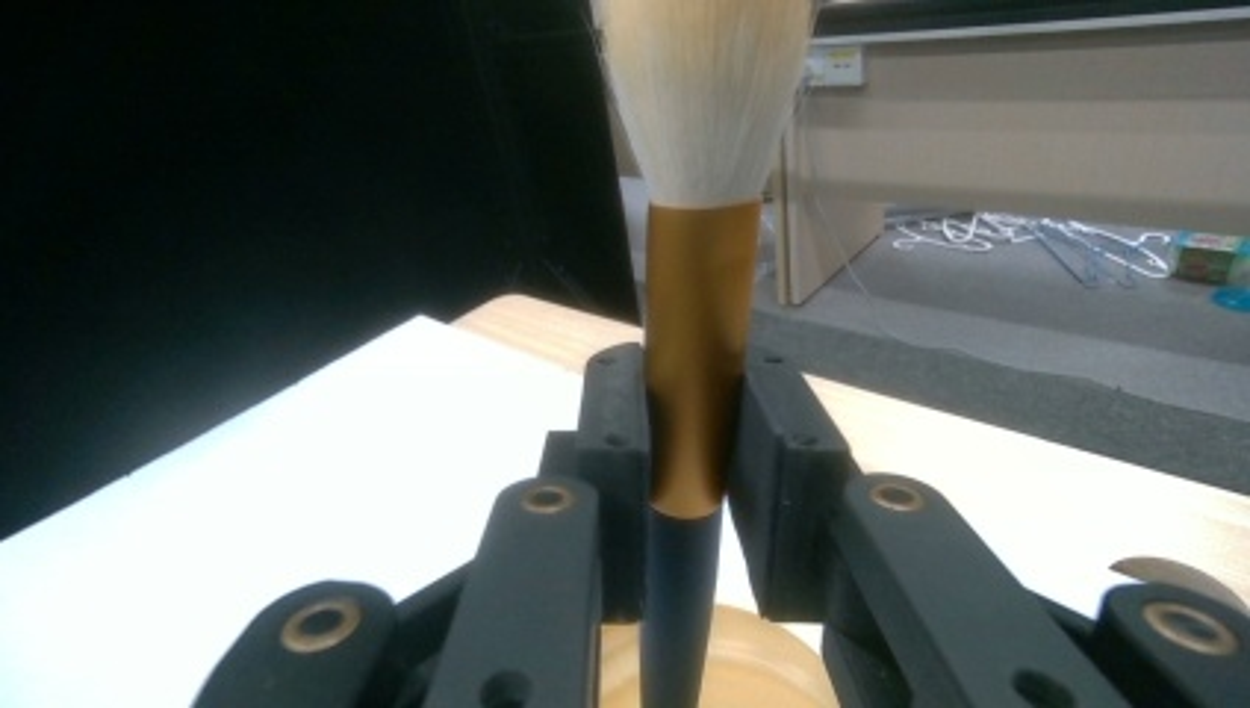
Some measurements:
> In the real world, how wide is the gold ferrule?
1.4 cm
